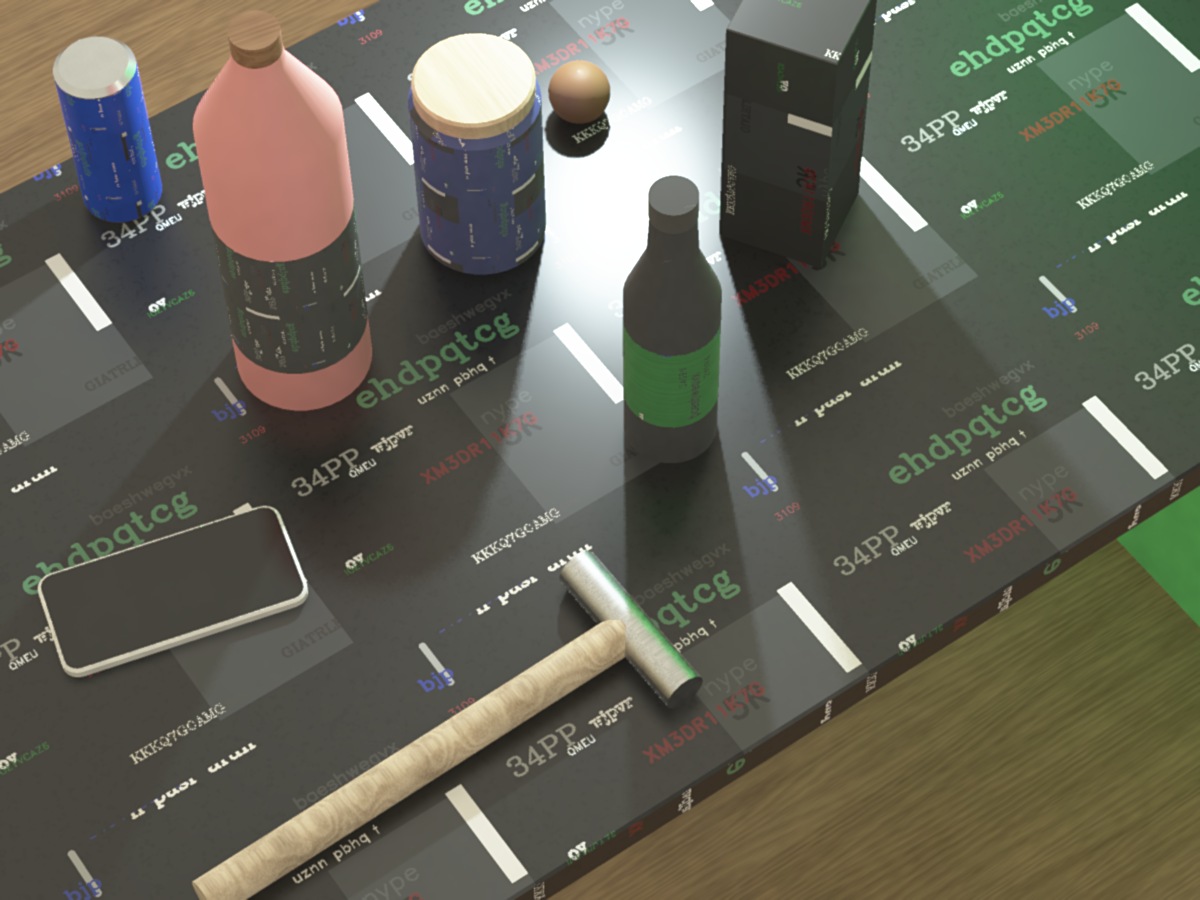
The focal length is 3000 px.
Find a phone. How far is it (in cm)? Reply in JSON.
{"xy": [172, 591], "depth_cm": 184.1}
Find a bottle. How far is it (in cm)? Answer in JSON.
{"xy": [671, 332], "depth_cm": 178.7}
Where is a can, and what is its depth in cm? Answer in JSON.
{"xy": [108, 128], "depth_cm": 193.2}
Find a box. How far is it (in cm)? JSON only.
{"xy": [794, 122], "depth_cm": 188.0}
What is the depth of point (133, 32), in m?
3.149
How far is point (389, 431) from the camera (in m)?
1.917
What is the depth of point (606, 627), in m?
1.804
